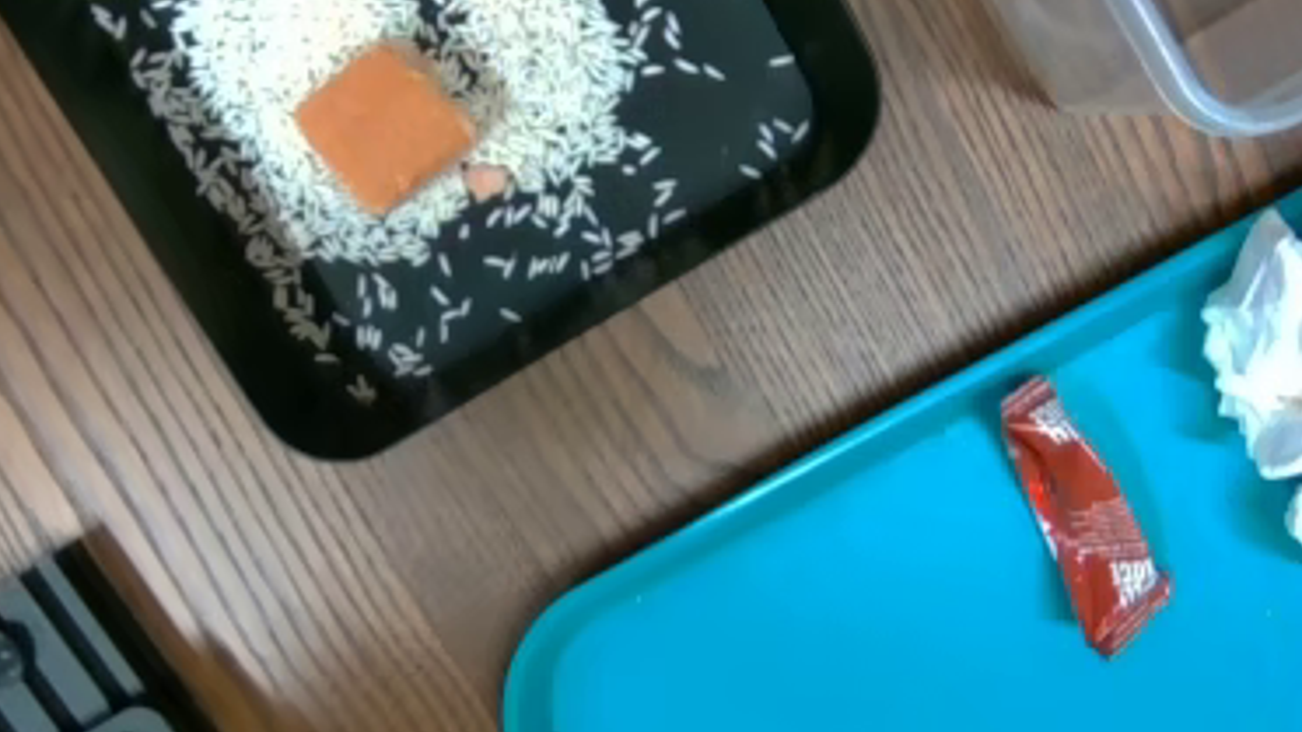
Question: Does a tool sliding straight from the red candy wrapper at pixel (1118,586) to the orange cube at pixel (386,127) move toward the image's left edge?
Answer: Yes

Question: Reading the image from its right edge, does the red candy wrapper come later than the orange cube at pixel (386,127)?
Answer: No

